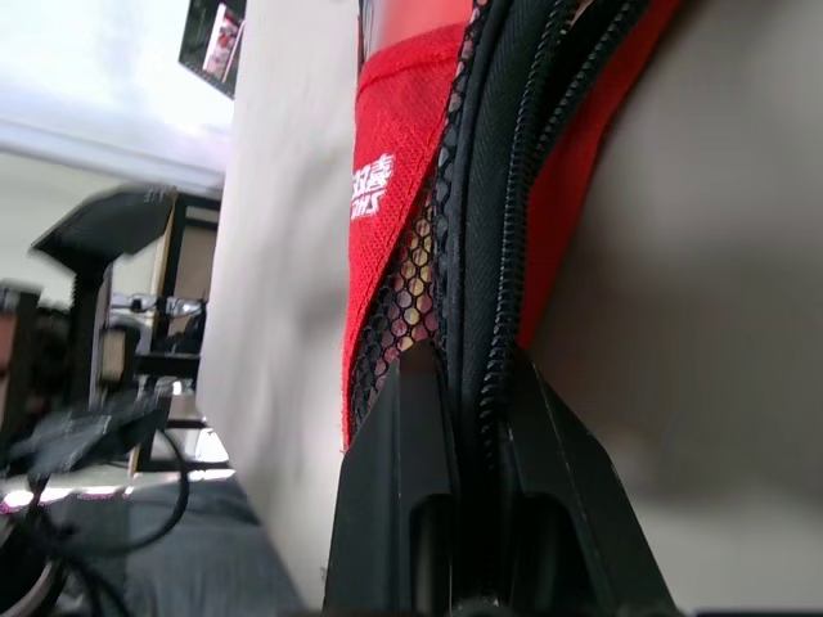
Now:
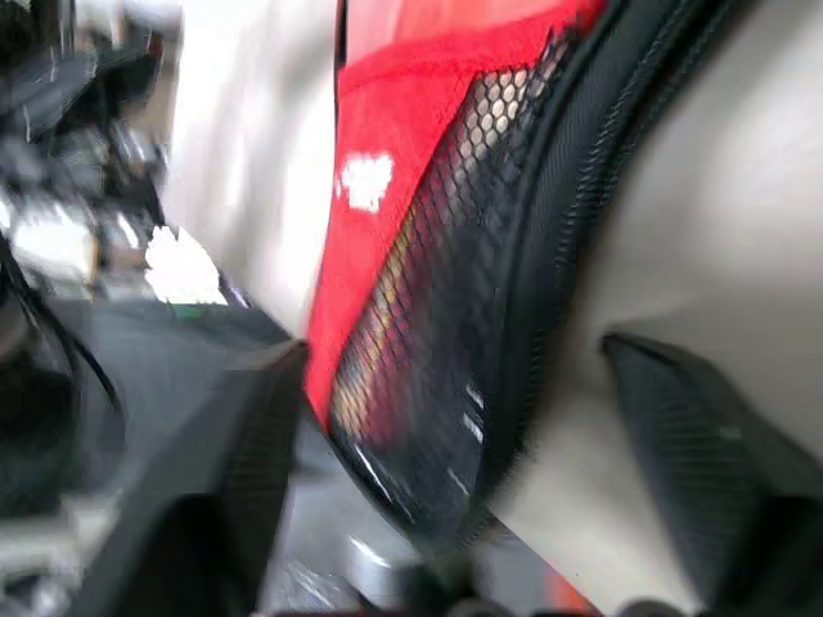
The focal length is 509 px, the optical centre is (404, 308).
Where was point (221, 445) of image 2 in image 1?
on the gripper
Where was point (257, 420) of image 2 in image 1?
on the gripper
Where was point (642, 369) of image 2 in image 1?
on the gripper
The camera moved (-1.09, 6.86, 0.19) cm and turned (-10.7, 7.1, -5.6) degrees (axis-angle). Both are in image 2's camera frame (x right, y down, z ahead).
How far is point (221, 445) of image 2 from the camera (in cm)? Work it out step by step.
Match in image 1: it moves with the camera, so can't triangulate
Estimated depth ≈ 6.5 cm
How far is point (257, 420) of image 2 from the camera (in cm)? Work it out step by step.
Match in image 1: it moves with the camera, so can't triangulate
Estimated depth ≈ 7.2 cm
